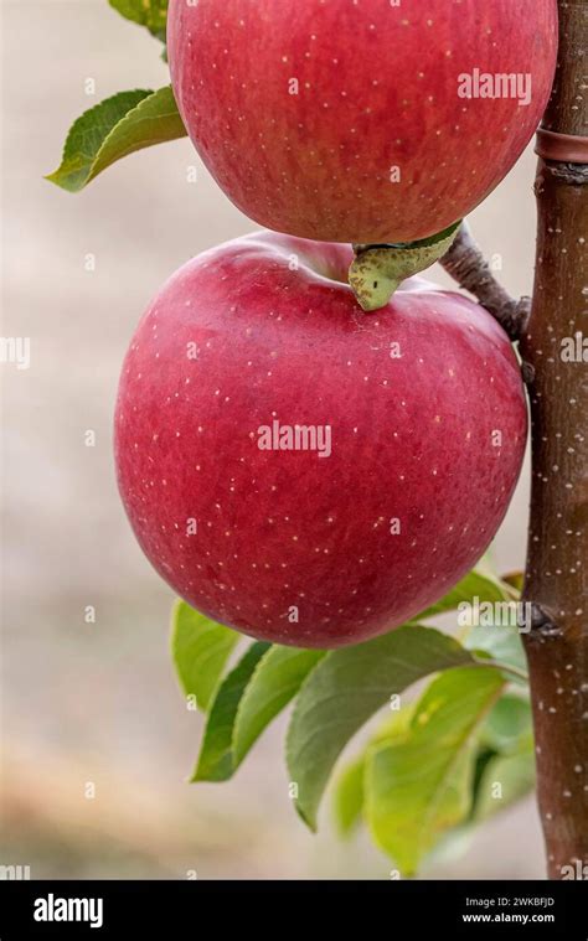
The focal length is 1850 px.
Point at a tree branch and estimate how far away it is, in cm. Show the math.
Position in the image: (484, 283)
Opposite edges: (453, 243), (521, 332)
Size in the image = sqrt((521 - 453)^2 + (332 - 243)^2) = 112 px
True size: about 2.2 cm
Distance from the camera = focal length * true size / size in the image = 1850 * 2.2 / 112 = 36.3 cm
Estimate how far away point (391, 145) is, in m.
0.312
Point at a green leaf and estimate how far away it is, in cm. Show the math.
Position in the image: (429, 766)
Opposite edges: (390, 853), (476, 667)
Size in the image = sqrt((476 - 390)^2 + (853 - 667)^2) = 205 px
True size: about 5.2 cm
Distance from the camera = focal length * true size / size in the image = 1850 * 5.2 / 205 = 46.9 cm
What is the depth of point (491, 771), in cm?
51.9
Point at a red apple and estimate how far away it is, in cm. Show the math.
Position in the image: (361, 441)
Opposite edges: (127, 360), (499, 523)
Size in the image = sqrt((499 - 127)^2 + (523 - 360)^2) = 406 px
True size: about 7.6 cm
Distance from the camera = focal length * true size / size in the image = 1850 * 7.6 / 406 = 34.6 cm
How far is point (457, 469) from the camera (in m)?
0.342
